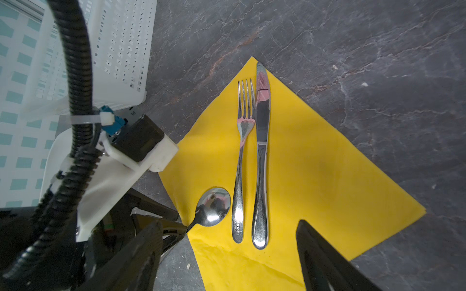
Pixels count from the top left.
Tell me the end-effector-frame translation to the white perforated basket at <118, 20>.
left 17.4 centimetres; up 12.9 centimetres; forward 25.6 centimetres
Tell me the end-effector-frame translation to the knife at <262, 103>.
right 4.1 centimetres; up 3.8 centimetres; forward 11.9 centimetres
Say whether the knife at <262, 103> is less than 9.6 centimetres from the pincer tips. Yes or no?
no
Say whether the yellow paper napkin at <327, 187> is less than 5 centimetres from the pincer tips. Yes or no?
no
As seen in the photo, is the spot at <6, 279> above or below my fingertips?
below
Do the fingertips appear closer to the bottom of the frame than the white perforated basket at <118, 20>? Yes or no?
yes
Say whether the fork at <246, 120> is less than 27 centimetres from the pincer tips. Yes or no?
yes
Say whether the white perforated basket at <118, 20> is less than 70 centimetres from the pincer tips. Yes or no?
yes
